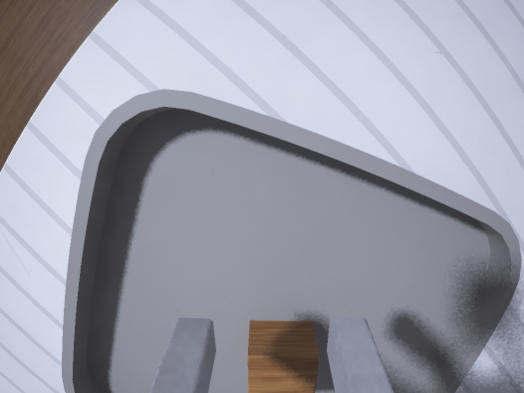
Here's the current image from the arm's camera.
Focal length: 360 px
Question: Shift needed to aim at the cube, excluding any forward motion? [millimeters]
Answer: 5 mm to the right, then 39 mm down

Question: Looking at the wrist camera feed, what's the up/down separation between pixel 235,57 and the gripper's pointing line? [millimeters]
Answer: 94 mm up

Question: The tray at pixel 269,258: nearer than 28 mm to the end effector's fingertips?
Answer: no

Question: How far must the fingertips go to be at pixel 522,377? [millimeters]
Answer: roughly 228 mm

Question: Give the lateral move that would center the gripper on pixel 235,57. [millimeters]
Answer: 16 mm to the left

Question: What is the projected distance from the fingertips to the cube along the approach direction? [millimeters]
Answer: roughly 30 mm

